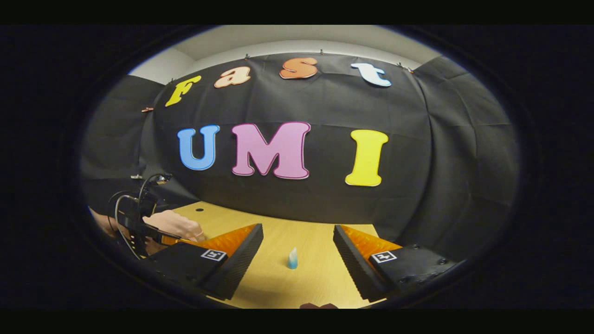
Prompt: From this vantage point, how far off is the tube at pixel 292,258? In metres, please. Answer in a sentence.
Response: The z-distance from the camera to the tube at pixel 292,258 is 0.366 metres.

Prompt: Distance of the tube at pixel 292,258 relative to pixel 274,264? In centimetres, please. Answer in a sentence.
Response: The distance of pixel 274,264 from the tube at pixel 292,258 is about 9.5 centimetres.

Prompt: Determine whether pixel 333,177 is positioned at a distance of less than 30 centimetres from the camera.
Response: No.

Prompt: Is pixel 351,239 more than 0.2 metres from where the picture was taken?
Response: No.

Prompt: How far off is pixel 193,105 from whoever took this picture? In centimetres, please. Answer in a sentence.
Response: The camera sees pixel 193,105 at a depth of 57.4 centimetres.

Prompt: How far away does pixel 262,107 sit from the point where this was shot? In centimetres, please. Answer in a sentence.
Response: The estimated depth of pixel 262,107 from the camera is 54.9 centimetres.

